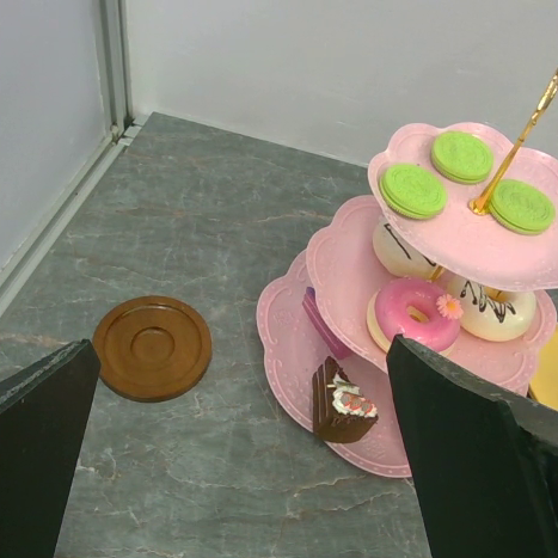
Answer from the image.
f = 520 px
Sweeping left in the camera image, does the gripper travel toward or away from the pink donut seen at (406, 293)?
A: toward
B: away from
B: away from
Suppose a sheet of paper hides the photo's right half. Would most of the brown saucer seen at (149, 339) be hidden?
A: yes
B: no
B: no
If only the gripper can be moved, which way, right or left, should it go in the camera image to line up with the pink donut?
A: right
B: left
A: right
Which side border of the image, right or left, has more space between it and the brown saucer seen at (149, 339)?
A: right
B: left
A: right
